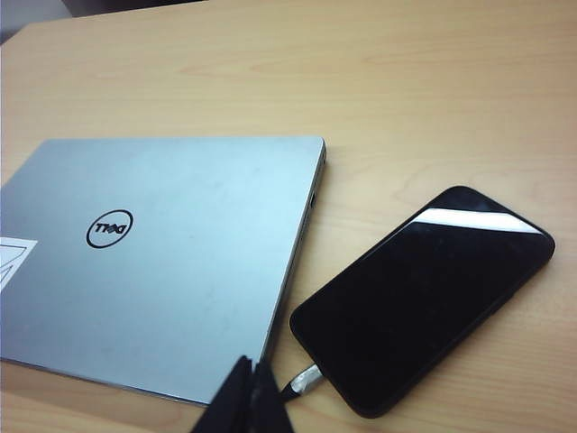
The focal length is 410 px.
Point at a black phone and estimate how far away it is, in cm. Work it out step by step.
Location: (425, 298)
Edge pixels: (323, 376), (509, 209)
Size in the image = √((509 - 323)² + (376 - 209)²) = 250 px
Physical size ≈ 16.4 cm
Depth = focal length · physical size / size in the image = 410 · 16.4 / 250 = 26.9 cm
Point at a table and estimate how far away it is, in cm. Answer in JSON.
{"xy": [433, 100], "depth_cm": 38.8}
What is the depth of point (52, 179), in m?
0.403
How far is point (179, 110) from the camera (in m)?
0.475
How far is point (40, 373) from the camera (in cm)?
28.8
